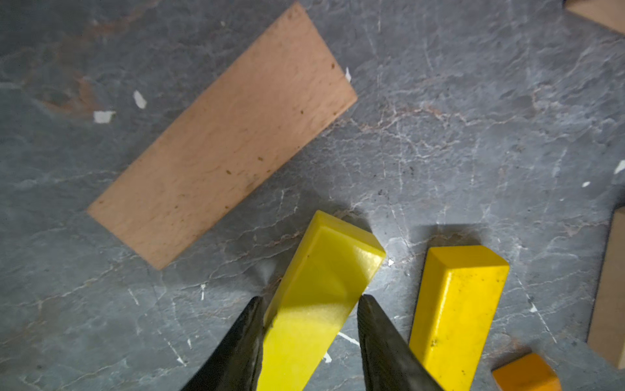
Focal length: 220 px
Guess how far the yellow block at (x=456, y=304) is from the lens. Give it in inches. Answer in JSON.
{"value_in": 3.7}

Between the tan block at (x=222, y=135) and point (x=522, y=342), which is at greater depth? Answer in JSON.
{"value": "point (x=522, y=342)"}

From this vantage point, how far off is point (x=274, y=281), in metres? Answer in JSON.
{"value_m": 0.100}

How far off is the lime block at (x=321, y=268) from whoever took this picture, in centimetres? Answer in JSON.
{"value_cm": 8.0}

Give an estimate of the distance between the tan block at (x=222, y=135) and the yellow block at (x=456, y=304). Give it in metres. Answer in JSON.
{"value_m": 0.112}

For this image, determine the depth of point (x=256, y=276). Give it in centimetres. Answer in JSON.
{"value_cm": 9.9}

